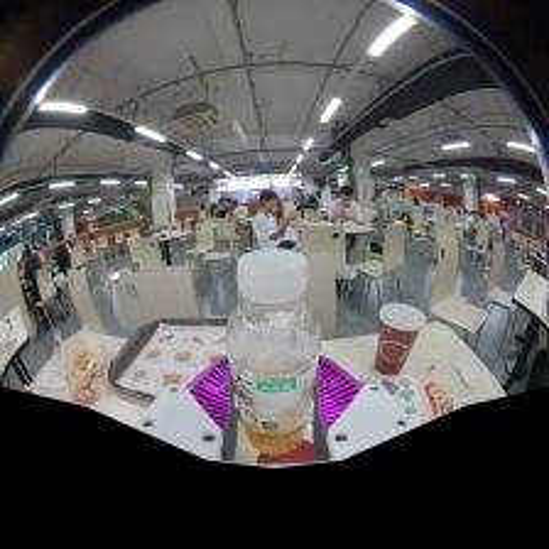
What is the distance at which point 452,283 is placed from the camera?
1.144m

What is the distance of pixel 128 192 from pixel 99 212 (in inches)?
57.31

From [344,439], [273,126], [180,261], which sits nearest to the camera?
[344,439]

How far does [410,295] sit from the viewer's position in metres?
2.373

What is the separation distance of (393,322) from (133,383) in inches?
20.40

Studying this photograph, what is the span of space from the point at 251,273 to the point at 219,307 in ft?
8.191

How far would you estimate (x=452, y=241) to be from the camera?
108.5cm

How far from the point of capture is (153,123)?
3.389 m

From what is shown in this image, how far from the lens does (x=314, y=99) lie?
11.874 ft

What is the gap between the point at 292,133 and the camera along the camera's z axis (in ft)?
18.956

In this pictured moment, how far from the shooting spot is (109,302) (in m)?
2.624

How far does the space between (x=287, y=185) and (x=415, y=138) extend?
4901mm

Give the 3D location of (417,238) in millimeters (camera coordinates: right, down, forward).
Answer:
(3141, -766, 3898)

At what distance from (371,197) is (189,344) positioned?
22.847ft

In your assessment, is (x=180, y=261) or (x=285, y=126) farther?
(x=285, y=126)

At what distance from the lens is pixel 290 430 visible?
11.8cm

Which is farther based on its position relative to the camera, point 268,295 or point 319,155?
point 319,155

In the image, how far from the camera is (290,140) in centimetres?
637.2

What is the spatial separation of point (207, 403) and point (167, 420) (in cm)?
2.3

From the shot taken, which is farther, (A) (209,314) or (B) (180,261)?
(B) (180,261)

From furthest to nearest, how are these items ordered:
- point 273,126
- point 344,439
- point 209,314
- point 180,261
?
point 273,126, point 180,261, point 209,314, point 344,439

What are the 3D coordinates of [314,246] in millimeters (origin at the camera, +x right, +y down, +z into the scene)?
(315, -216, 1656)

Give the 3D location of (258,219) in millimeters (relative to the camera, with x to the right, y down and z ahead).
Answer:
(-187, -629, 2419)
